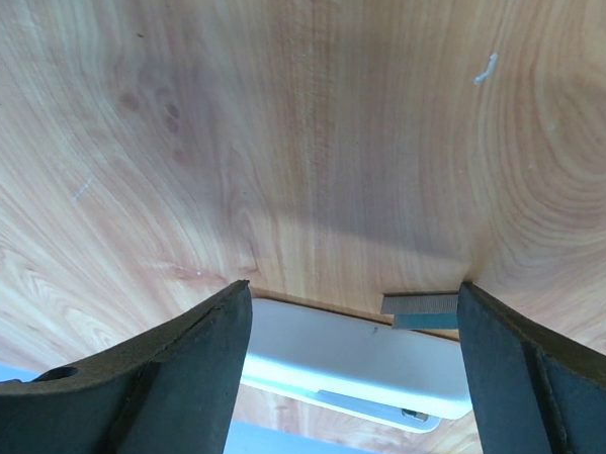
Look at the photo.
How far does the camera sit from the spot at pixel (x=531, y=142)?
3.5 in.
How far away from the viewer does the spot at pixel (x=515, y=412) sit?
3.4 in.
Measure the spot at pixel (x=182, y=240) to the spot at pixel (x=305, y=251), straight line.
1.9 in.
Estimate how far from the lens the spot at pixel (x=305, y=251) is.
5.9 in.
